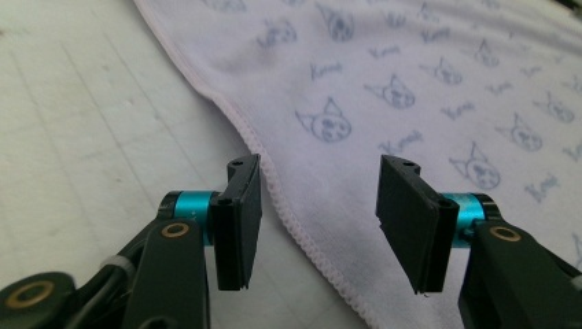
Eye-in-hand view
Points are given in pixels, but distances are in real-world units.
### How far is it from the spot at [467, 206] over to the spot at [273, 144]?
roughly 70 millimetres

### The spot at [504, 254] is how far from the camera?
roughly 61 millimetres

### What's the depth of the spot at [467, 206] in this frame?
roughly 76 millimetres

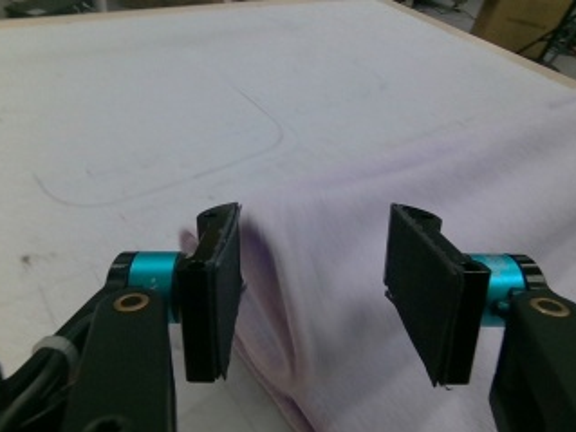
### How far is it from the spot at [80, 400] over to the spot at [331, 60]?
roughly 354 millimetres

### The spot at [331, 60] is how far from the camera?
roughly 356 millimetres

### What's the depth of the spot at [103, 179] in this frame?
roughly 197 millimetres

